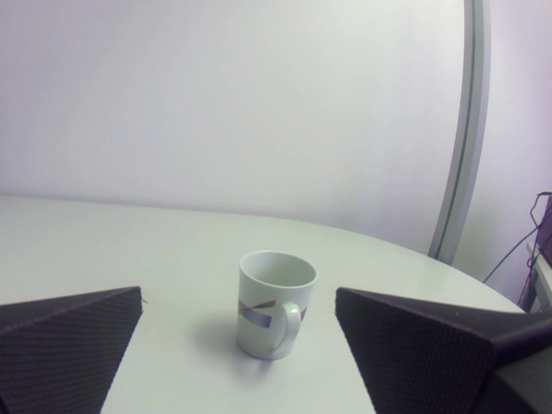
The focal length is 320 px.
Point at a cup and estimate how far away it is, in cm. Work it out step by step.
Location: (269, 331)
Edge pixels: (238, 303), (307, 306)
Apparent size = sqrt((307 - 238)^2 + (306 - 303)^2) = 69 px
True size: about 6.7 cm
Distance from the camera = focal length * true size / apparent size = 320 * 6.7 / 69 = 31.1 cm
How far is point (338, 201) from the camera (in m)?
0.833
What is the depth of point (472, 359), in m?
0.045
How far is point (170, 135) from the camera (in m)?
0.749
